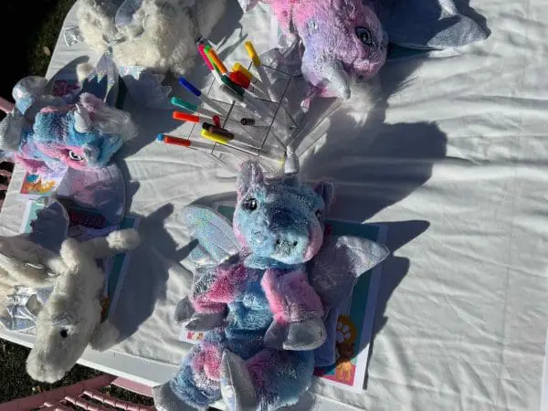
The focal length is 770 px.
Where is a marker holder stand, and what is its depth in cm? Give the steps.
Pixel: (263, 128)
Endpoints: (210, 152), (304, 92)
Apparent size = √((304 - 210)² + (152 - 92)²) = 112 px
True size ≈ 17.9 cm
Distance = focal length × true size / apparent size = 770 × 17.9 / 112 = 123.1 cm
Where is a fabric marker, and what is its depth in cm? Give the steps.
Pixel: (193, 144)
Endpoints: (156, 137), (233, 152)
Apparent size = √((233 - 156)² + (152 - 137)²) = 78 px
True size ≈ 12.6 cm
Distance = focal length × true size / apparent size = 770 × 12.6 / 78 = 124.4 cm
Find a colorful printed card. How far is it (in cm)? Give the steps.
Pixel: (347, 313)
Endpoints: (338, 386), (351, 222)
Apparent size = √((351 - 338)² + (386 - 222)²) = 165 px
True size ≈ 24.5 cm
Distance = focal length × true size / apparent size = 770 × 24.5 / 165 = 114.3 cm
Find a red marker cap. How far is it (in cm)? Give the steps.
Pixel: (173, 140)
Endpoints: (158, 137), (189, 143)
Apparent size = √((189 - 158)² + (143 - 137)²) = 32 px
True size ≈ 4.8 cm
Distance = focal length × true size / apparent size = 770 × 4.8 / 32 = 115.5 cm
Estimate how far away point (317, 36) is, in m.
1.163
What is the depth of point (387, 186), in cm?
119.0
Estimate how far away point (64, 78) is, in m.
1.509
